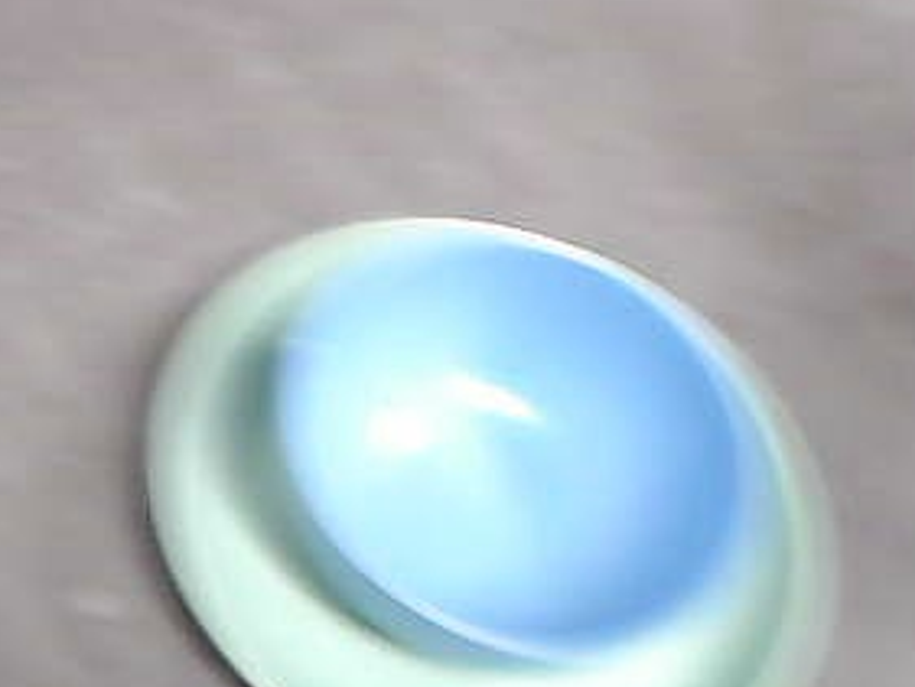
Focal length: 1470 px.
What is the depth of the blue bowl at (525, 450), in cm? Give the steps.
True size ≈ 13.3 cm
Edge pixels: (415, 237), (610, 645)
Apparent size = √((610 - 415)² + (645 - 237)²) = 452 px
Distance = focal length × true size / apparent size = 1470 × 13.3 / 452 = 43.3 cm
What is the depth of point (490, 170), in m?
0.530
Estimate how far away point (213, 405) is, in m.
0.436
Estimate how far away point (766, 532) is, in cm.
46.3
